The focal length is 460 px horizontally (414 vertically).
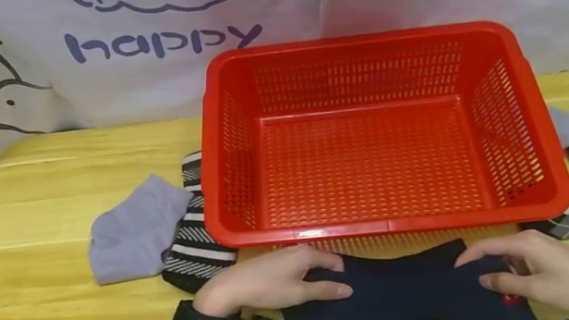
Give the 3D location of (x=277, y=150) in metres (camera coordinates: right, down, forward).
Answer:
(-0.009, -0.012, 0.608)

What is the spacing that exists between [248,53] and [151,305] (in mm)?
338

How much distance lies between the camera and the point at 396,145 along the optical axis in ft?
1.94

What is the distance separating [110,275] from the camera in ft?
1.74

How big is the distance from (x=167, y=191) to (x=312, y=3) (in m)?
0.30

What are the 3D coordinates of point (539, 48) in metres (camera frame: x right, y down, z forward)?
(0.315, -0.151, 0.578)

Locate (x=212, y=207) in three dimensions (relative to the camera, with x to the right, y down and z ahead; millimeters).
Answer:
(-71, 52, 457)

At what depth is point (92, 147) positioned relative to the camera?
656 mm

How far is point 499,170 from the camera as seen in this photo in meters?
0.52

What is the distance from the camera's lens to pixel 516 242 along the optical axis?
0.38 m

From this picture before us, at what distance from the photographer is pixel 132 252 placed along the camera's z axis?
541 mm

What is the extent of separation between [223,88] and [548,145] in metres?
0.35

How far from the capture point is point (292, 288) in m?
0.41

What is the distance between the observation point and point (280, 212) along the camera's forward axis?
0.56 m

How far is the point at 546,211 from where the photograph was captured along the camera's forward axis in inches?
16.48
